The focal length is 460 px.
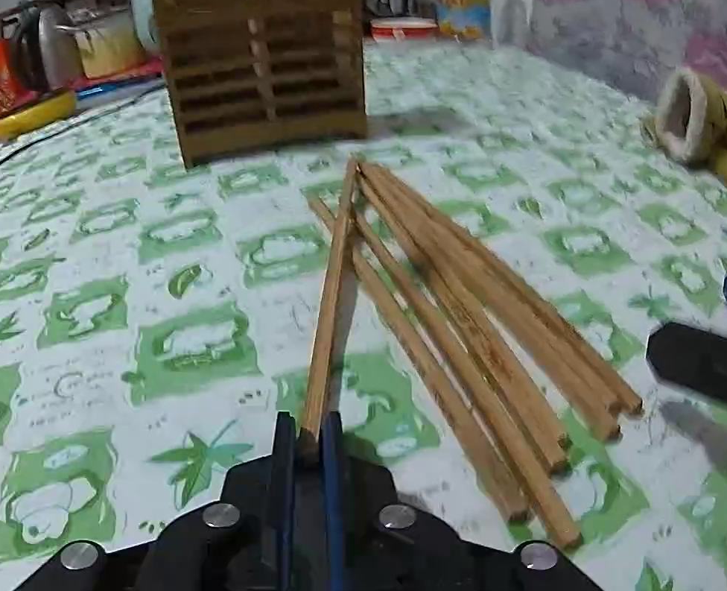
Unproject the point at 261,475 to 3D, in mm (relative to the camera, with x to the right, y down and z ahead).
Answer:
(-21, 39, 91)

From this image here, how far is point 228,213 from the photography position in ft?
0.80

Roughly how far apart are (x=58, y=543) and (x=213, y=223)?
0.584 ft

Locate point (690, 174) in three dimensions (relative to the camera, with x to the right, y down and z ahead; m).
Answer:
(0.279, -0.102, 0.305)

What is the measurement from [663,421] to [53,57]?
3.994ft

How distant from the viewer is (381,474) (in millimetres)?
97

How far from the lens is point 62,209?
0.869 ft

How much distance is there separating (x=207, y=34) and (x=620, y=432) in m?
0.32

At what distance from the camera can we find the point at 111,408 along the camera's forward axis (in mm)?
131

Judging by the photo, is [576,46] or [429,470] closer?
[429,470]

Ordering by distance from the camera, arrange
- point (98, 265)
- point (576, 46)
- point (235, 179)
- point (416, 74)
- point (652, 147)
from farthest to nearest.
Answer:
point (576, 46)
point (416, 74)
point (652, 147)
point (235, 179)
point (98, 265)

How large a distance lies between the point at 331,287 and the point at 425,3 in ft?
3.25

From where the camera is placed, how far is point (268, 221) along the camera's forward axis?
0.23 m

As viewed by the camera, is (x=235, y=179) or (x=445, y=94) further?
(x=445, y=94)

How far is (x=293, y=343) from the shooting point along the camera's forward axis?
16.0 cm

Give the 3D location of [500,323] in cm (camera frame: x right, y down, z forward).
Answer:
(5.2, 1.0, 16.7)

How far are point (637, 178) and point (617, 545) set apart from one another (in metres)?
0.28

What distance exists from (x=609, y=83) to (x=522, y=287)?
2.286ft

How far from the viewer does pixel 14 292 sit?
186mm

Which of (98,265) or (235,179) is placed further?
(235,179)

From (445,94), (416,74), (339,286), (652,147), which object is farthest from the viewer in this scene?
(416,74)

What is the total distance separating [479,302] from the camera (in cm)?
17.4

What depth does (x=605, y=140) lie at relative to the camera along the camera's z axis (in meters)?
0.35
